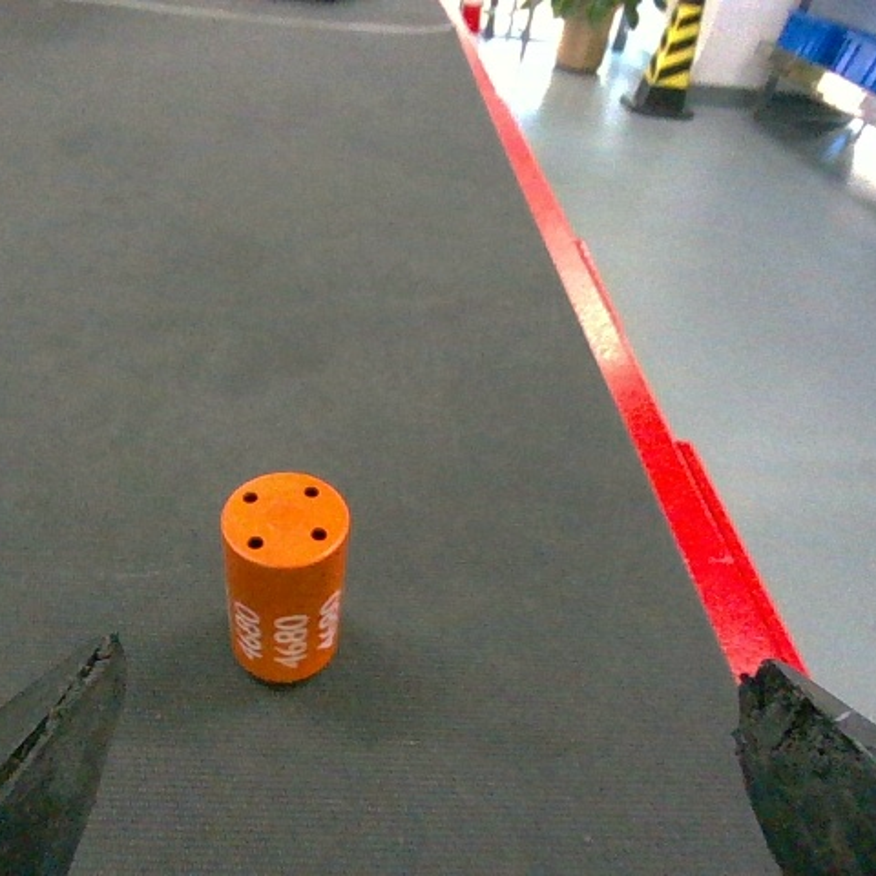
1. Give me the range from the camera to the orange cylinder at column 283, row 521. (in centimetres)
25.1 centimetres
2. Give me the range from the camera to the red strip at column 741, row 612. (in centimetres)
34.1 centimetres
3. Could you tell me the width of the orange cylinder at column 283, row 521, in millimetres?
41 millimetres
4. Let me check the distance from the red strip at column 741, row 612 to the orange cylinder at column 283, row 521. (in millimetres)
230 millimetres
